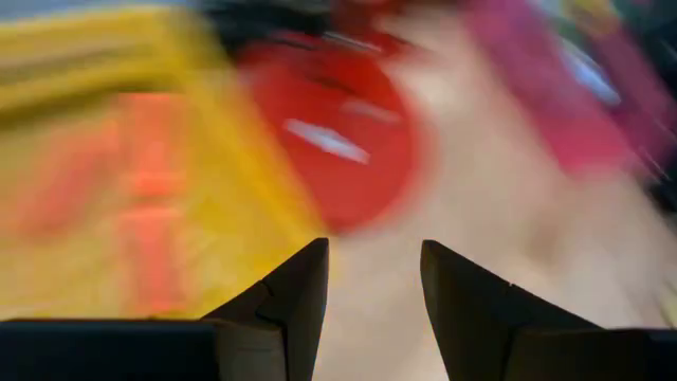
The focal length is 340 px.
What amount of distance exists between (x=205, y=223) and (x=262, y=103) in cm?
8.0

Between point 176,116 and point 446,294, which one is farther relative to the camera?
point 176,116

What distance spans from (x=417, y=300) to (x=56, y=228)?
0.717 feet

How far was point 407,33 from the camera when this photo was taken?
13.26 inches

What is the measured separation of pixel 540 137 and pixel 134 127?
0.400 metres

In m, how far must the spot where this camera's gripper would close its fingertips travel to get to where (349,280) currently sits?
0.126

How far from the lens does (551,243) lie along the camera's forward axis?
1.123ft

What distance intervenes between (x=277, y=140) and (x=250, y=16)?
0.306 ft

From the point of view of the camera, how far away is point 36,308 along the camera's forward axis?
0.488 feet

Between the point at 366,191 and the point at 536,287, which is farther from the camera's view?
the point at 536,287

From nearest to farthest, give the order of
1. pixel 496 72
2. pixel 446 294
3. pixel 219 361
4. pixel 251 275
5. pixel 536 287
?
pixel 219 361 < pixel 446 294 < pixel 251 275 < pixel 536 287 < pixel 496 72

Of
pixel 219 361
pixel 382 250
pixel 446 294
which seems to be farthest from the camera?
pixel 382 250

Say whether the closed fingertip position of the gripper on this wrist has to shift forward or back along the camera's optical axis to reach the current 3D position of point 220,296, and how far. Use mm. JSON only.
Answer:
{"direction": "forward", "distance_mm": 77}

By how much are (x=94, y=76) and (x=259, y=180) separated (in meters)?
0.098

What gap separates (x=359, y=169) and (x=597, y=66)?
1.405 ft

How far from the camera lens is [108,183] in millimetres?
178

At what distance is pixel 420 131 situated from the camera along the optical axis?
0.265 metres

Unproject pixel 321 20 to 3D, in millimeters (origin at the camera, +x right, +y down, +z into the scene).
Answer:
(-15, -129, 254)

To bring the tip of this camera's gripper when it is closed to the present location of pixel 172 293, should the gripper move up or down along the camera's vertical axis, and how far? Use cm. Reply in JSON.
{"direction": "down", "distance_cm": 3.2}

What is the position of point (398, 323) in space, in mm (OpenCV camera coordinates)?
(39, 89, 237)

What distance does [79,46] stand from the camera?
0.156 m

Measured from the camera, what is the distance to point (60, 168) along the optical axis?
16.6 centimetres

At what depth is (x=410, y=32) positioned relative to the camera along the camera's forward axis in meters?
0.340

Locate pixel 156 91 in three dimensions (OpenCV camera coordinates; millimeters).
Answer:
(-108, -59, 197)

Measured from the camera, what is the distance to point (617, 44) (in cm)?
44.1

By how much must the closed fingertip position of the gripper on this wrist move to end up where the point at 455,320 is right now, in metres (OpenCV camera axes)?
(0.016, 0.010, -0.030)

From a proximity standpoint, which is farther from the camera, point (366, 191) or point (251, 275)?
point (366, 191)
